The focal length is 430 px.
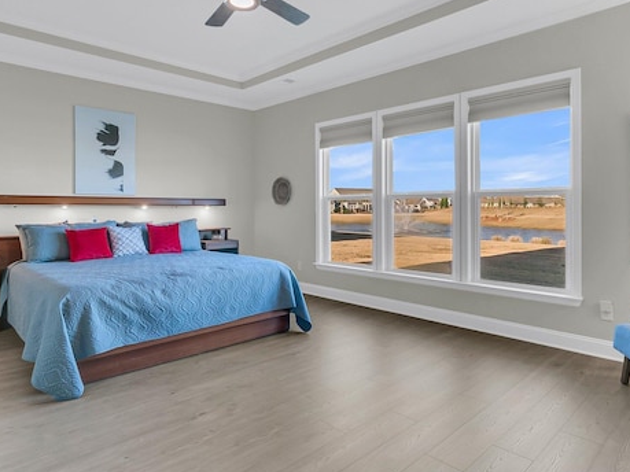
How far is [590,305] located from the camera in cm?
340

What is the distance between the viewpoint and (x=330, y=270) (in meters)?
5.52

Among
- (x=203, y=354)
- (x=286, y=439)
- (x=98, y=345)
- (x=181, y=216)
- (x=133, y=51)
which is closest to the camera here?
(x=286, y=439)

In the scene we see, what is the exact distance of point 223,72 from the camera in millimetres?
5420

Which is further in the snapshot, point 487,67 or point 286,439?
point 487,67

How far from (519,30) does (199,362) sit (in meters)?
3.85

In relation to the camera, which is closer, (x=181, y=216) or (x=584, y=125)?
(x=584, y=125)

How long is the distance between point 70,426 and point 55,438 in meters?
0.13

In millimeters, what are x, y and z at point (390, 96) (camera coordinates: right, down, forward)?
(842, -1554, 4731)

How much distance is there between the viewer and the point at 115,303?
3.03 meters

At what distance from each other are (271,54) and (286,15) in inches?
66.7

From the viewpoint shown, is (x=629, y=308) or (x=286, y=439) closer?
(x=286, y=439)

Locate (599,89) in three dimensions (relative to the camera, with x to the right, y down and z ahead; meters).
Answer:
(2.21, -1.14, 3.27)

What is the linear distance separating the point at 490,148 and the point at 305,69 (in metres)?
2.24

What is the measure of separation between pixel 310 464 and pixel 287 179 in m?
4.44

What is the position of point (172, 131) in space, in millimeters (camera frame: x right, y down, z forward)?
(-1874, -1384, 5640)

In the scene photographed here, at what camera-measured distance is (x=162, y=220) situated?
562cm

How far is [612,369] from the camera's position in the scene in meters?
3.09

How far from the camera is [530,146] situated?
3829mm

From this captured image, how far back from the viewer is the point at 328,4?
370 centimetres

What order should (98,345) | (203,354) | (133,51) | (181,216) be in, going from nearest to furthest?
(98,345) → (203,354) → (133,51) → (181,216)

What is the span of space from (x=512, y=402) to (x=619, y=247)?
1571 mm

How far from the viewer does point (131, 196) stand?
5279mm
